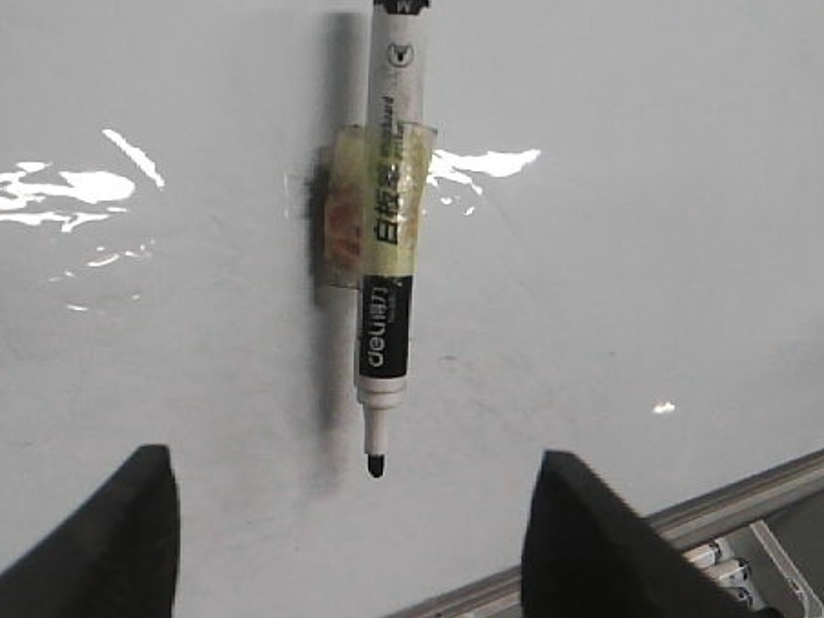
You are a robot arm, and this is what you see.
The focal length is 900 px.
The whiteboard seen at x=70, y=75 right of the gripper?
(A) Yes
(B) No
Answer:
(B) No
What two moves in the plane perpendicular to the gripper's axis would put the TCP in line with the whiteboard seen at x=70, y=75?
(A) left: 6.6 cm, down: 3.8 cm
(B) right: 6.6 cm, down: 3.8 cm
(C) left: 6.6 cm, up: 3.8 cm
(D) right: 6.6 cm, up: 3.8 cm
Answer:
(C) left: 6.6 cm, up: 3.8 cm
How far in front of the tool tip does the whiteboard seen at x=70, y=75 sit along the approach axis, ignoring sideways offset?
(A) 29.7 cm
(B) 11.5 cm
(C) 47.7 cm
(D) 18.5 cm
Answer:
(B) 11.5 cm
